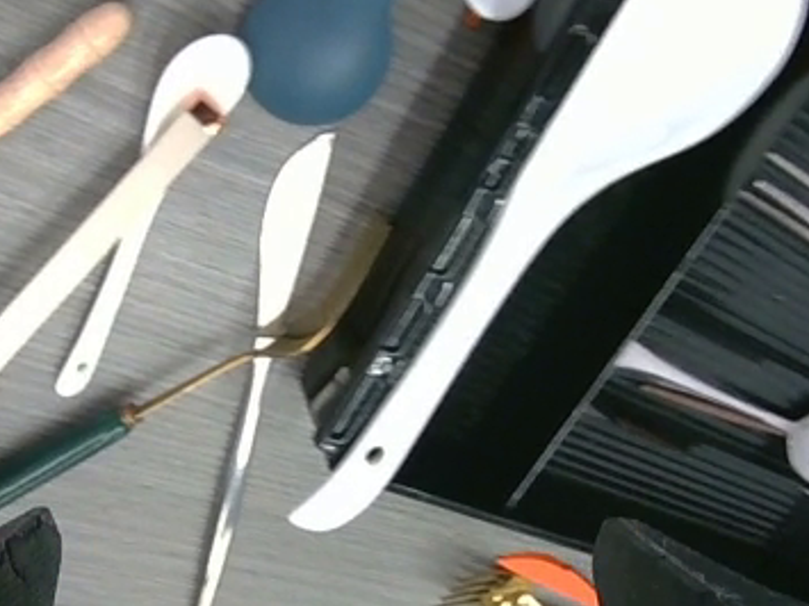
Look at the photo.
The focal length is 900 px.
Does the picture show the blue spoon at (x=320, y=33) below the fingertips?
no
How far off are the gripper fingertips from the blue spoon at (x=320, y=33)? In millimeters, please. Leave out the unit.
154
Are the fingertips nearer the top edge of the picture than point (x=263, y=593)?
yes
